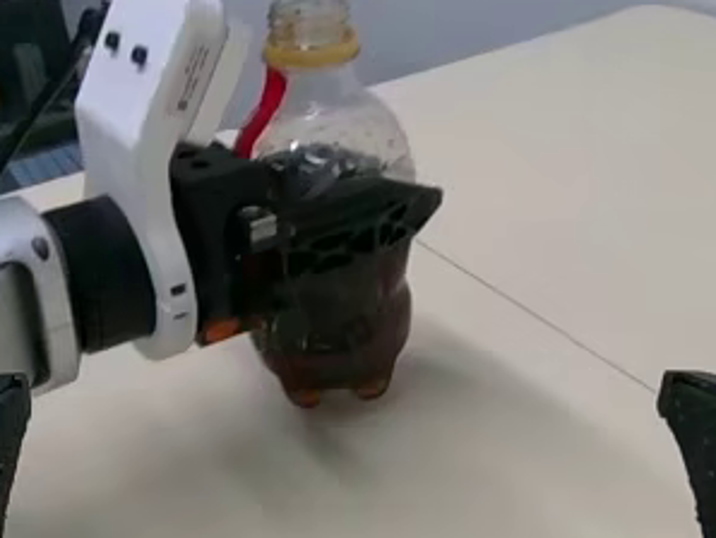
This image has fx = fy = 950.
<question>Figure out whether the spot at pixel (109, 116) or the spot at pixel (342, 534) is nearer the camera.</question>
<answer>the spot at pixel (109, 116)</answer>
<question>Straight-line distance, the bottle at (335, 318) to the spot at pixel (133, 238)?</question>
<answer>about 9.3 centimeters</answer>
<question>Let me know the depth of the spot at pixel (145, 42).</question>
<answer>about 26.5 centimeters</answer>
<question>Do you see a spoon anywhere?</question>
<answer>no</answer>
